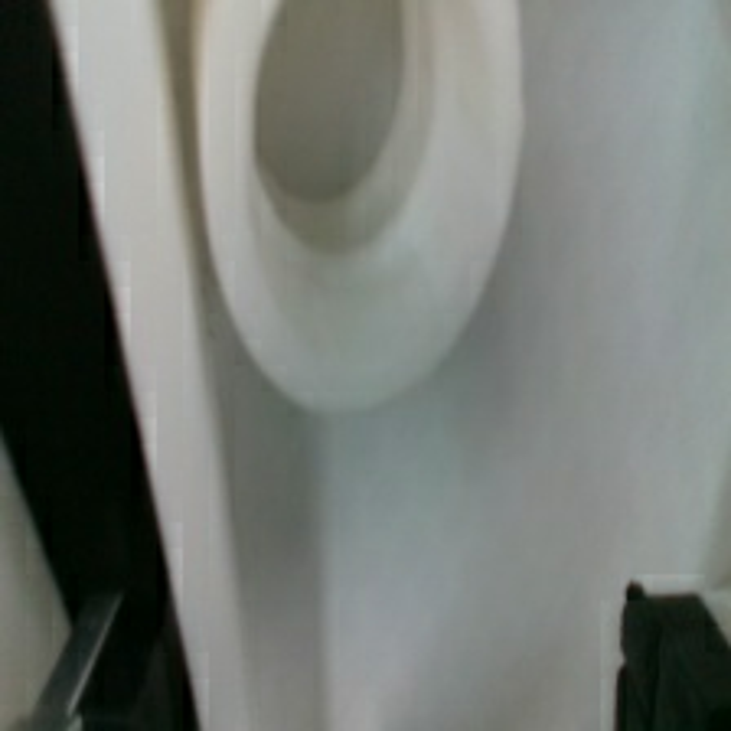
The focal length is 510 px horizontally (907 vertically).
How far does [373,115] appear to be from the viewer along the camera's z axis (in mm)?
80

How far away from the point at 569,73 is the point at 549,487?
0.06 m

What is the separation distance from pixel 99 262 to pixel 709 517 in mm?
155

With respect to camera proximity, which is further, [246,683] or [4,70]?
[246,683]

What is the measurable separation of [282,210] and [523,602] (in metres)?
0.09

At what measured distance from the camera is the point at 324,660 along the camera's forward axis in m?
0.12

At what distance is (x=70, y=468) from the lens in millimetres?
83

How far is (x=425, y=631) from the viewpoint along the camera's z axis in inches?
4.85

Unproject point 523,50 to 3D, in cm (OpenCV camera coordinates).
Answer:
(2.5, -2.8, 8.5)

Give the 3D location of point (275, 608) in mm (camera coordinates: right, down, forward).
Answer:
(-20, 29, 106)

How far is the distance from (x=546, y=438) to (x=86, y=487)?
0.09 metres

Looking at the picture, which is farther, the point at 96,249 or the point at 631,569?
the point at 631,569

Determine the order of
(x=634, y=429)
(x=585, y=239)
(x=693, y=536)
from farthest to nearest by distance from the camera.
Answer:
(x=693, y=536), (x=634, y=429), (x=585, y=239)

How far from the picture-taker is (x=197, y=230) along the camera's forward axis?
78 millimetres

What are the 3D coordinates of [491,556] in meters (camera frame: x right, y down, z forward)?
(0.029, 0.026, 0.122)

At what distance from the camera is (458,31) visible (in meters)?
0.08

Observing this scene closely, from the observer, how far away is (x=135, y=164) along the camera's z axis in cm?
7.3

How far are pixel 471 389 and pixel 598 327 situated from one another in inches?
1.15

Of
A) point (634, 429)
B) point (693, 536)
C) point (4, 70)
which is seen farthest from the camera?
point (693, 536)

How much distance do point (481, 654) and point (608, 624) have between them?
0.134 feet

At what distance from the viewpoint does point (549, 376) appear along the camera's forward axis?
4.33 inches

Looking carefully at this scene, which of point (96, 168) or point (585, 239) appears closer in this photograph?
point (96, 168)

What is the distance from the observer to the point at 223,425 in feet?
0.29
